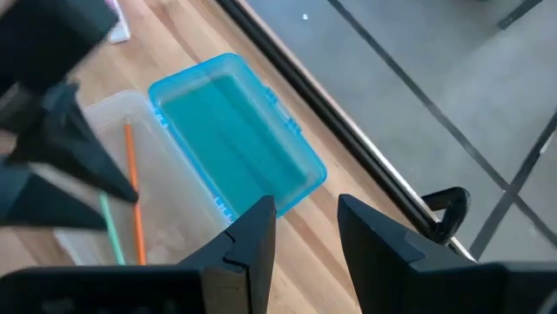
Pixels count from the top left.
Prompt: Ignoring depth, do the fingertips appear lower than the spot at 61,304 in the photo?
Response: No

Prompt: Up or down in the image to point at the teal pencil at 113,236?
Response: Down

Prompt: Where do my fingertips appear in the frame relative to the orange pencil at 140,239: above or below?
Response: Above

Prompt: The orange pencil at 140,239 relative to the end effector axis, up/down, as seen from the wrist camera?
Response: Down 12.9 cm

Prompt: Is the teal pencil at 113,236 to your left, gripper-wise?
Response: Yes

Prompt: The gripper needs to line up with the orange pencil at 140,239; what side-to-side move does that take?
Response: Left 16.2 cm

